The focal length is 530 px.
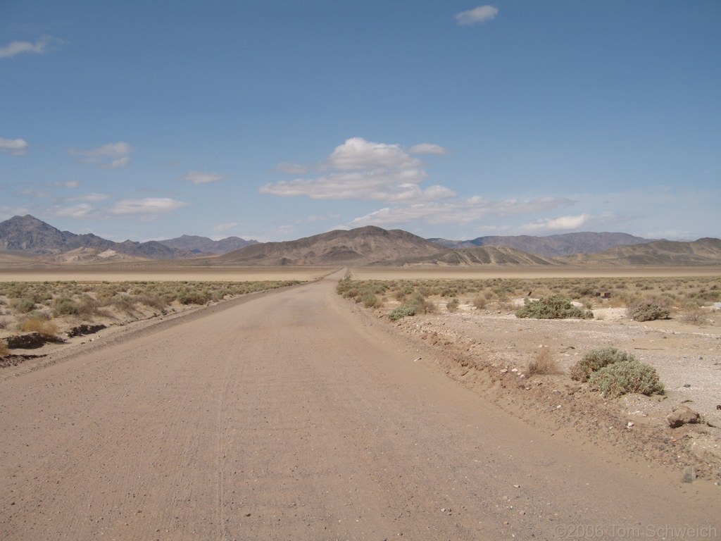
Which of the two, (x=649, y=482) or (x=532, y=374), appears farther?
(x=532, y=374)

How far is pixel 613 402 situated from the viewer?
848 cm

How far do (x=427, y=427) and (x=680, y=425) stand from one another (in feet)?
11.0

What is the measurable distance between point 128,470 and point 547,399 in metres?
6.50

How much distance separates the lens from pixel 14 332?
17.1m

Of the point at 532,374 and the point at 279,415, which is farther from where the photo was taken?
the point at 532,374

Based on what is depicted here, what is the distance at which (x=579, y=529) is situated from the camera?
16.2 ft

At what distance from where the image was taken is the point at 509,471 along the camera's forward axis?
20.4 feet

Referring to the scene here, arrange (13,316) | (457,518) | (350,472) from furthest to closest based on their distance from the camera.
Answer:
1. (13,316)
2. (350,472)
3. (457,518)

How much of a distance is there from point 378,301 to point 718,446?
77.3ft

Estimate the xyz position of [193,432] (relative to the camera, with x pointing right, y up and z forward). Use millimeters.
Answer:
(-2377, -2307, 7637)

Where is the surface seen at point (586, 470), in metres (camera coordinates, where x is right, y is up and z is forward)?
(2.65, -2.35, 6.27)

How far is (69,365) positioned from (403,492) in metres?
10.5

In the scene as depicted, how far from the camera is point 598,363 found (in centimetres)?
993

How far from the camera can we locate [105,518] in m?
5.13

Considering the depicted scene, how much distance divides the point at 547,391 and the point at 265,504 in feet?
19.2

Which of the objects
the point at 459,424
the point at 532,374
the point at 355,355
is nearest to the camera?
the point at 459,424

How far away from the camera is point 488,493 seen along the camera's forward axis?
18.4 ft

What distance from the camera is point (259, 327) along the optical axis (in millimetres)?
20250

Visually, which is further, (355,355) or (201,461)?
(355,355)

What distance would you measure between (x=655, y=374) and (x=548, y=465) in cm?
356

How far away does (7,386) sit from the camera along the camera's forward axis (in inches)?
423

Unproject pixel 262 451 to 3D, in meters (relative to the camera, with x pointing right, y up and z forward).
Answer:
(-1.24, -2.31, 6.82)
